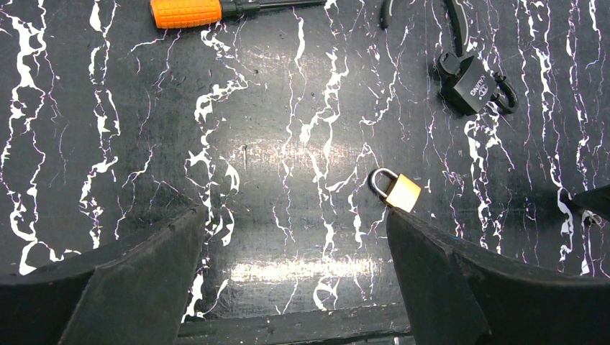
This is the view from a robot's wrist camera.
Operator: Sideways adjustment for the small brass padlock, in meters?
Robot: right: 0.113 m
Operator: How far forward of the tool tip is the small brass padlock, along the tool axis, in meters?
Robot: 0.117 m
